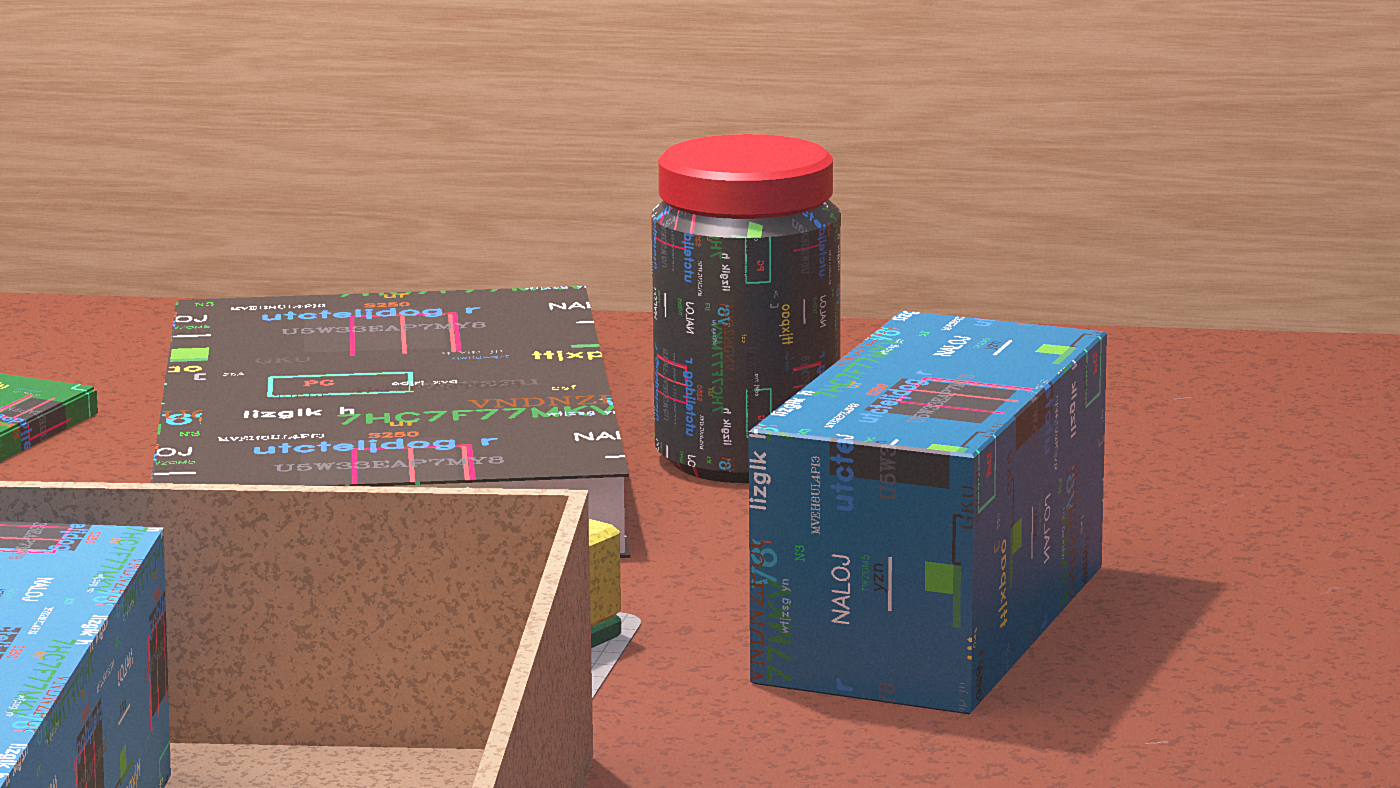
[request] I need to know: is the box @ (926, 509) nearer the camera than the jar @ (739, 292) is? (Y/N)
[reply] Y
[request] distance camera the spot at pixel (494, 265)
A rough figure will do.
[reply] Approx. 1.6 m
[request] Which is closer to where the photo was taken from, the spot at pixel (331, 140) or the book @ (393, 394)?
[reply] The book @ (393, 394)
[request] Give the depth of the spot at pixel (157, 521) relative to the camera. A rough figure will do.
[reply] Approx. 1.0 m
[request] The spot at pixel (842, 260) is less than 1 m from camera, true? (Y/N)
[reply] N
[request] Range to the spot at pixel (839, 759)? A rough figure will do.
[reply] Approx. 1.0 m
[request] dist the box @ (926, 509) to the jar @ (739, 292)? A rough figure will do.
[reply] Approx. 0.2 m
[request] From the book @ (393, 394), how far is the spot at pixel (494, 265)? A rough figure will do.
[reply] Approx. 0.3 m
